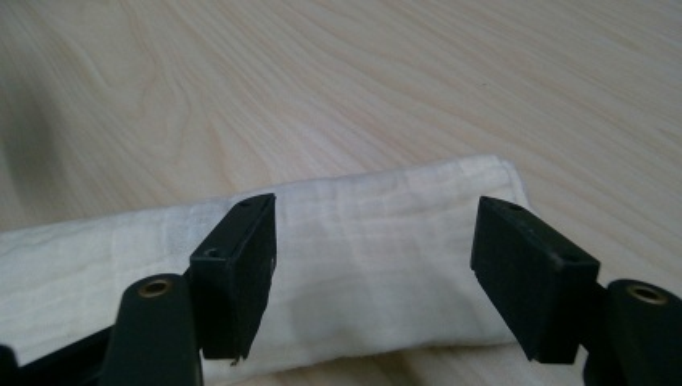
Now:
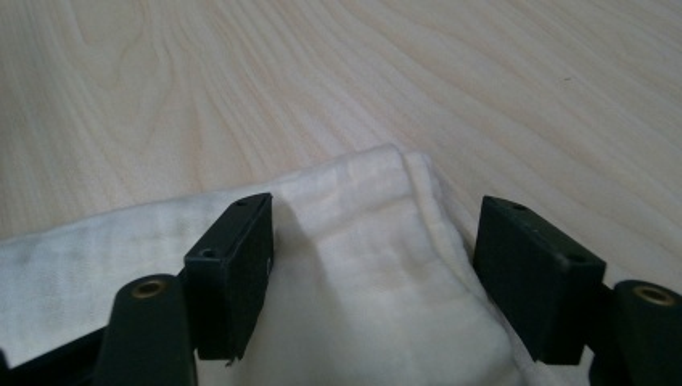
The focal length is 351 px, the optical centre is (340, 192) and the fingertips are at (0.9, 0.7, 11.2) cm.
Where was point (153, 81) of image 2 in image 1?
[174, 111]
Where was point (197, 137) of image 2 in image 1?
[219, 148]
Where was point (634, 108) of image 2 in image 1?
[531, 100]
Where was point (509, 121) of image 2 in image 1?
[448, 115]
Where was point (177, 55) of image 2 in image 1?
[190, 90]
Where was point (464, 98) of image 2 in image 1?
[415, 103]
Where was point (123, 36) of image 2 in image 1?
[140, 79]
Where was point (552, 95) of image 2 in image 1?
[475, 96]
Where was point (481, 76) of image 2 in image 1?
[425, 87]
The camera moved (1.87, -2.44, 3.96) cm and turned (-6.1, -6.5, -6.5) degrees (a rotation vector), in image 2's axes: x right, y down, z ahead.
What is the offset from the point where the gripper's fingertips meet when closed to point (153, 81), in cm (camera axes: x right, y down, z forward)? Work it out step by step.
In image 1: (174, 111)
Lens distortion: small
Without the rotation = (174, 111) rotated by (6.1, 6.5, 6.5) degrees = (228, 59)
Shift in x = 228 − 153 = 75 px
Pixels from centre = 228 − 340 = -112 px
Depth = (focal length × move right − pixels from centre × move ahead) ÷ shift = (351 × 1.87 − (-112) × 3.96) ÷ 75 = (656.37 − (-443.52)) ÷ 75 = 1099.89 ÷ 75 = 14.7 cm
Right of the camera = (x − centre x) × depth ÷ focal length = (153 − 340) × 14.7 ÷ 351 = -7.8 cm
Down from the camera = (y − centre y) × depth ÷ focal length = (81 − 192) × 14.7 ÷ 351 = -4.6 cm
Offset = (right, down, depth) − fingertips = (-7.8, -4.6, 14.7) − (0.9, 0.7, 11.2) = (-8.7, -5.3, 3.5) cm
Would closing now pinch that exact spot? no
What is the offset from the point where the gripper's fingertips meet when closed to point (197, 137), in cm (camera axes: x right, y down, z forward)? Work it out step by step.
In image 1: (219, 148)
Lens distortion: small
Without the rotation = (219, 148) rotated by (6.1, 6.5, 6.5) degrees = (268, 100)
Shift in x = 268 − 197 = 71 px
Pixels from centre = 268 − 340 = -72 px
Depth = (focal length × move right − pixels from centre × move ahead) ÷ shift = (351 × 1.87 − (-72) × 3.96) ÷ 71 = (656.37 − (-285.12)) ÷ 71 = 941.49 ÷ 71 = 13.3 cm
Right of the camera = (x − centre x) × depth ÷ focal length = (197 − 340) × 13.3 ÷ 351 = -5.4 cm
Down from the camera = (y − centre y) × depth ÷ focal length = (137 − 192) × 13.3 ÷ 351 = -2.1 cm
Offset = (right, down, depth) − fingertips = (-5.4, -2.1, 13.3) − (0.9, 0.7, 11.2) = (-6.3, -2.8, 2.1) cm
Would closing now pinch that exact spot? no
